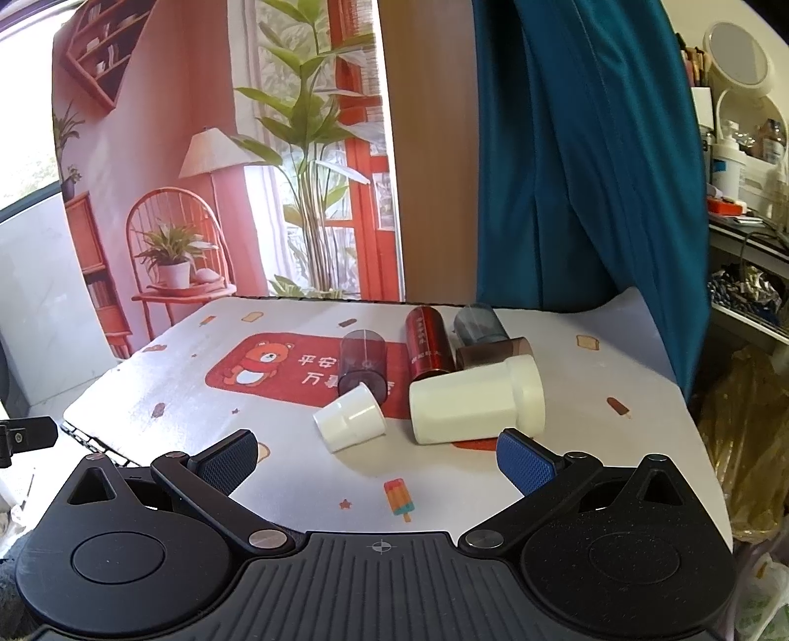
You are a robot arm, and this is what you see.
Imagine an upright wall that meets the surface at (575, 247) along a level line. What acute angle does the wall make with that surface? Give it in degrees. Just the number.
19

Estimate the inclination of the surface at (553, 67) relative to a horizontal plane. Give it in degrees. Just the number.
80

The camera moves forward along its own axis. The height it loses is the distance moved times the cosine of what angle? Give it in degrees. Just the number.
63

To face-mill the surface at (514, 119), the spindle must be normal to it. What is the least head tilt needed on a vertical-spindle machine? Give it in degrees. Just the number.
86

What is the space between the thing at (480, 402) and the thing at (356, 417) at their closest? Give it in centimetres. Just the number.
3

